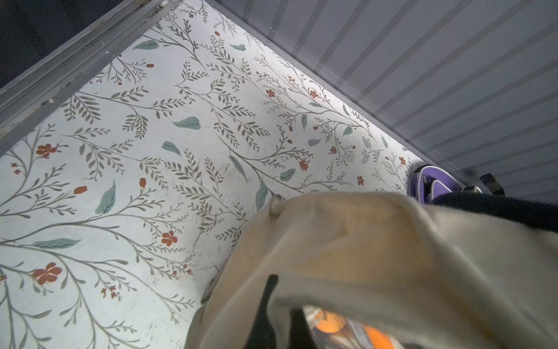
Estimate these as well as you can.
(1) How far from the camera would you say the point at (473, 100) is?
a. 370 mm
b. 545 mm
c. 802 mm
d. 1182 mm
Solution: a
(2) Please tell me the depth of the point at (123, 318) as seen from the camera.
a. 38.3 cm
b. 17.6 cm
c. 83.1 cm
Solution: b
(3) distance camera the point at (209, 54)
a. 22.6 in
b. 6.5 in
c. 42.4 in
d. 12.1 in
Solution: d
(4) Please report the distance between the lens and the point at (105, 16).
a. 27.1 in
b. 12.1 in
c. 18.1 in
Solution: b
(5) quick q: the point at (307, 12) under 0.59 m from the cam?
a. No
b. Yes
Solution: b
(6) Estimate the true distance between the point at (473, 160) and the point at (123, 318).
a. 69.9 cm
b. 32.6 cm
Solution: a
